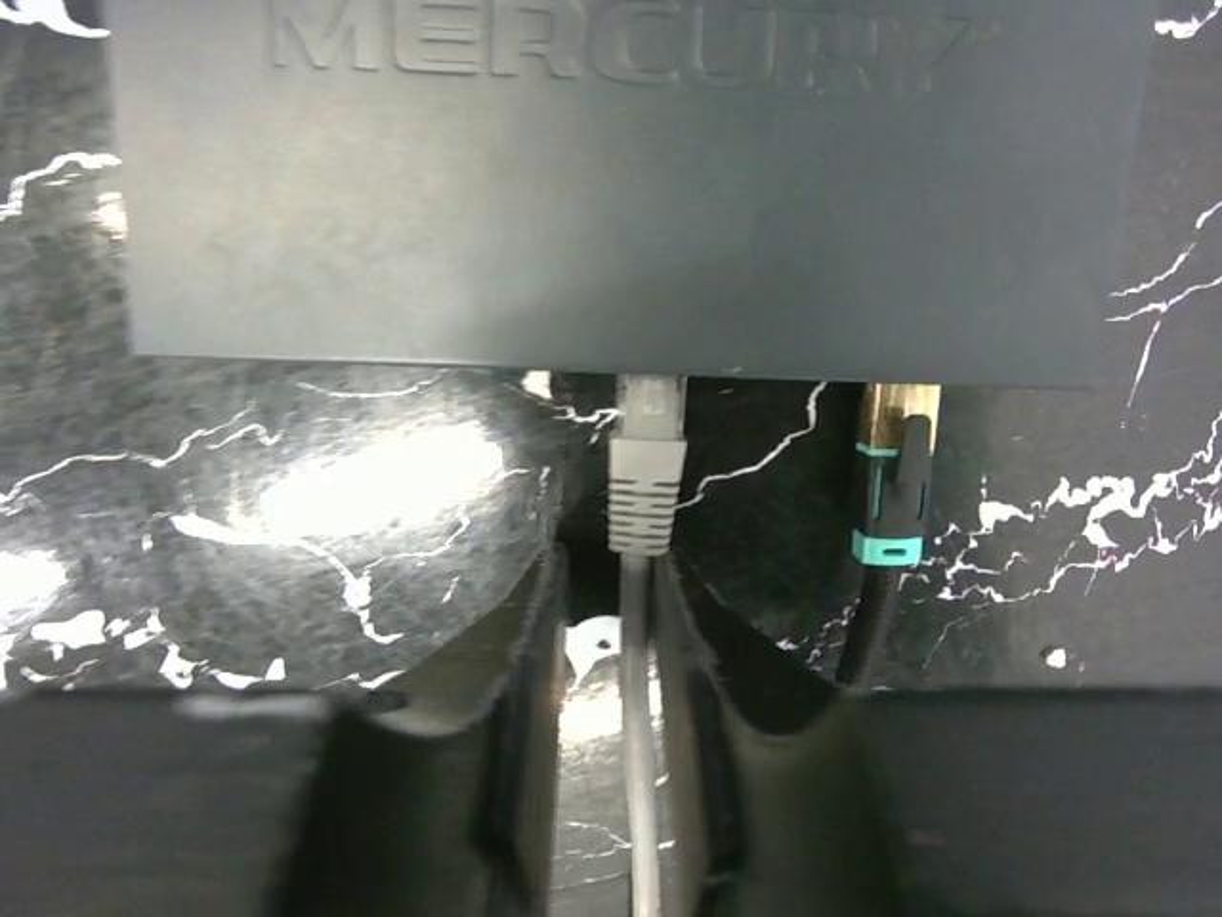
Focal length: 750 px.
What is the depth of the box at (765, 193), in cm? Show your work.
True span ≈ 15.6 cm
Edges: (125, 193), (1125, 193)
Span in the image = 1125 - 125 = 1000 px
Depth = focal length × true span / span in the image = 750 × 15.6 / 1000 = 11.7 cm
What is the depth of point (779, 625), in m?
0.157
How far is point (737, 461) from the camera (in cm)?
15.0
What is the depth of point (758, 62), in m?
0.112
